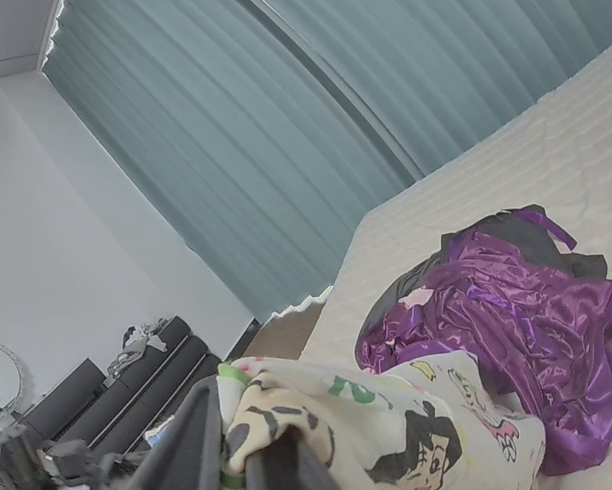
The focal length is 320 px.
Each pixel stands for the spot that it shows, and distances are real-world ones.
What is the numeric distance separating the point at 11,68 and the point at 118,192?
1.44 m

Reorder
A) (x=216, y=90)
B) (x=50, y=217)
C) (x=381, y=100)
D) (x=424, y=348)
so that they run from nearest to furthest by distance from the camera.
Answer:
(x=424, y=348), (x=381, y=100), (x=216, y=90), (x=50, y=217)

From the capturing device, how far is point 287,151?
5.553 ft

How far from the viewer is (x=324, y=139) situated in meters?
1.59

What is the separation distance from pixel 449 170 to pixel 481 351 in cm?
91.2

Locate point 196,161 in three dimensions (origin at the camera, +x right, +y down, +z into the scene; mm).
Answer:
(-685, -535, 1898)

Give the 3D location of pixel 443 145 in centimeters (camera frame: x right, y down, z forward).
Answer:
(64.9, -44.2, 141.9)

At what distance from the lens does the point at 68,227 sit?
6.243ft

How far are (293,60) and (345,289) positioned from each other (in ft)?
3.62

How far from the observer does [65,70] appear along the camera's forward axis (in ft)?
5.83

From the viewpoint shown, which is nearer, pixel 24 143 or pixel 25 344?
pixel 25 344

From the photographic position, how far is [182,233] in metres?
2.27

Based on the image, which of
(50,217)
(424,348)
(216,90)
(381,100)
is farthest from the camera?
(50,217)

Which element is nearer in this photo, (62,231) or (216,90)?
(216,90)

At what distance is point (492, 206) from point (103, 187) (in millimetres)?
2270

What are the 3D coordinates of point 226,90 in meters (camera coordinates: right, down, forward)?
(-0.405, -0.849, 1.580)

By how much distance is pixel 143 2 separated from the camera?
137.3 cm

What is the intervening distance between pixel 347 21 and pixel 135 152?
1666 millimetres

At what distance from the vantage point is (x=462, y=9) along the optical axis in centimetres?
109.0

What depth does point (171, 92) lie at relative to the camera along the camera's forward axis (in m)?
1.67

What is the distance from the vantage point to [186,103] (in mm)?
1685

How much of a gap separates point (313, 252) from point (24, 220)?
2.07 m

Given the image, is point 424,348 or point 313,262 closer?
point 424,348
